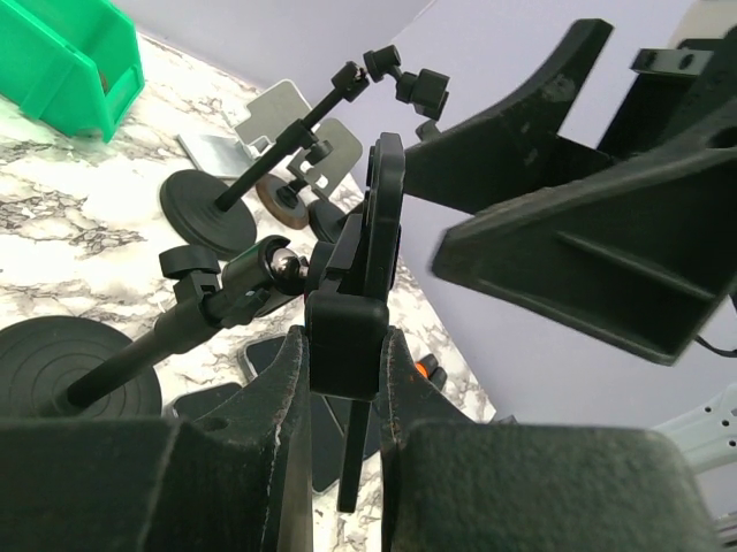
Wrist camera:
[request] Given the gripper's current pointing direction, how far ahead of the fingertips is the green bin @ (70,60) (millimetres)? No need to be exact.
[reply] For the fingertips to be even with the green bin, the arm must advance 271 millimeters.
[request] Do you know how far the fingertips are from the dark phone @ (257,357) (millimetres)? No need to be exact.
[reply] From the fingertips, the distance to the dark phone @ (257,357) comes to 287 millimeters.
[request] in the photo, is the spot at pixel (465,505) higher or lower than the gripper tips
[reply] In the photo, the spot at pixel (465,505) appears lower than the gripper tips.
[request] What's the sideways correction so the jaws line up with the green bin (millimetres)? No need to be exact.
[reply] The sideways correction needed to align the end effector with the green bin is 226 millimeters to the left.
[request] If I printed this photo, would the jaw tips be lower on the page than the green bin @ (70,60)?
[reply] Yes.
